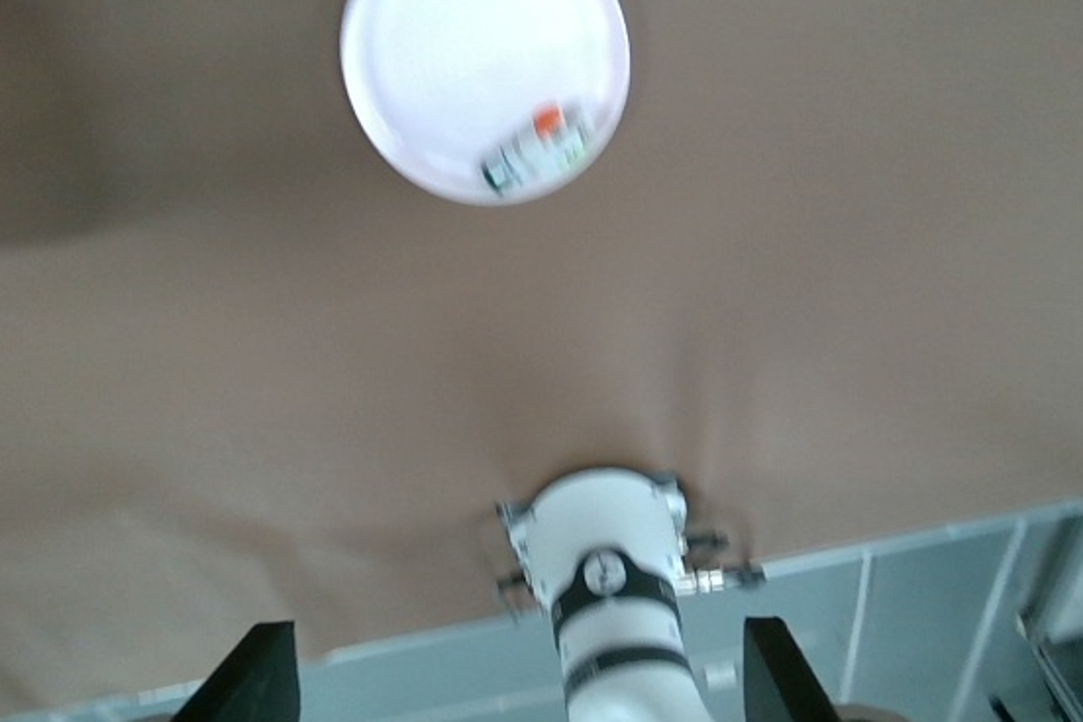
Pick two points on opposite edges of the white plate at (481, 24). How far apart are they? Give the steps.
Actual size ≈ 18.5 cm
Edge pixels: (342, 53), (628, 53)
Apparent size = 628 - 342 = 286 px
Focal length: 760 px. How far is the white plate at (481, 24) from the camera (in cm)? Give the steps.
Depth = focal length * actual size / apparent size = 760 * 18.5 / 286 = 49.2 cm
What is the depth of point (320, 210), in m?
0.56
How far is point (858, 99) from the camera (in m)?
0.55
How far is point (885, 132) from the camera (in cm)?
57.3
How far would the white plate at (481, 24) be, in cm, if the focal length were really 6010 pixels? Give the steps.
Depth = focal length * actual size / apparent size = 6010 * 18.5 / 286 = 388.8 cm
